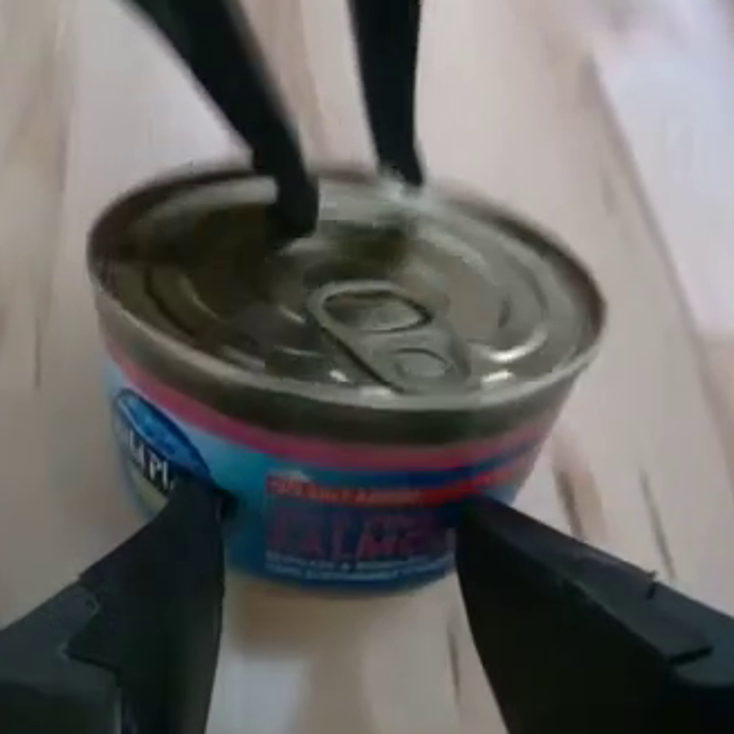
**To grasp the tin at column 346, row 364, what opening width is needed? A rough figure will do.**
0.07 meters.

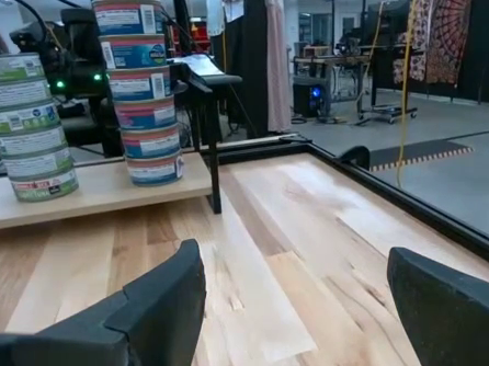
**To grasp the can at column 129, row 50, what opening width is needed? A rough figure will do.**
0.04 meters.

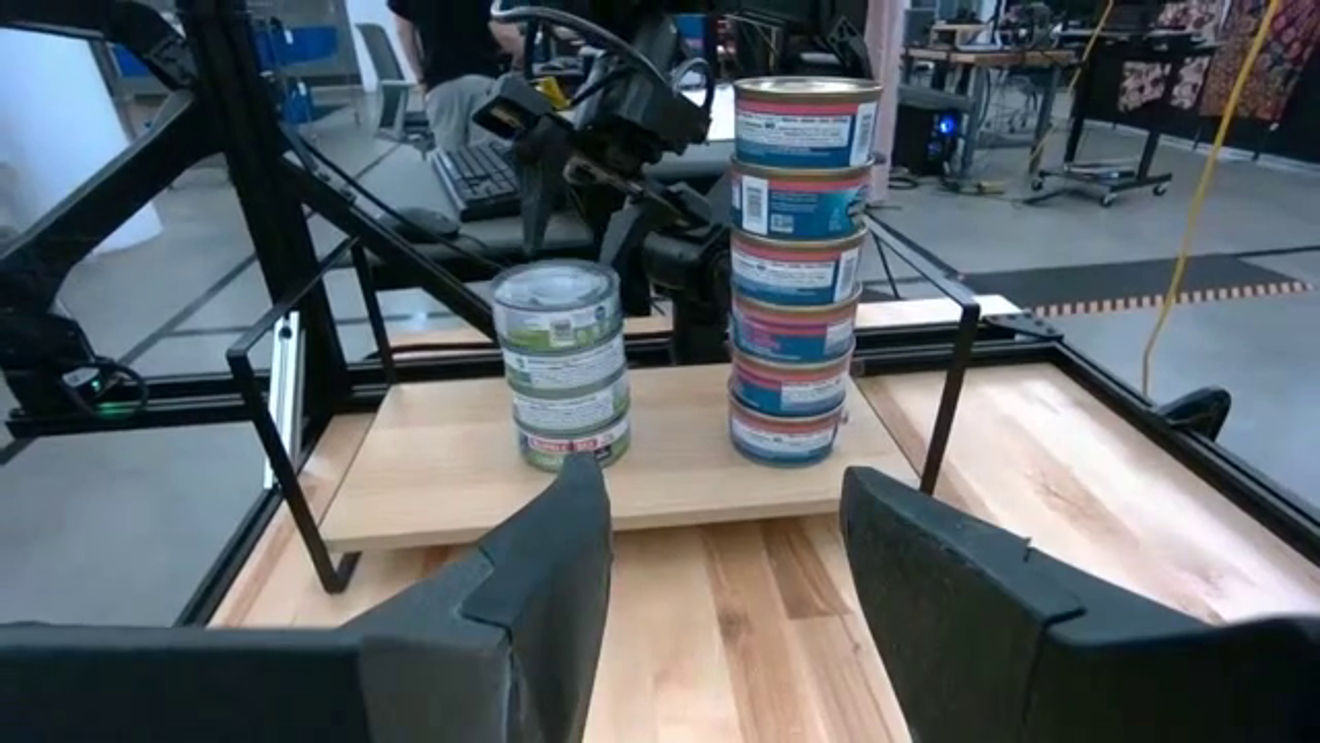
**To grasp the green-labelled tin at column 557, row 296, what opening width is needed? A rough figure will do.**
0.08 meters.

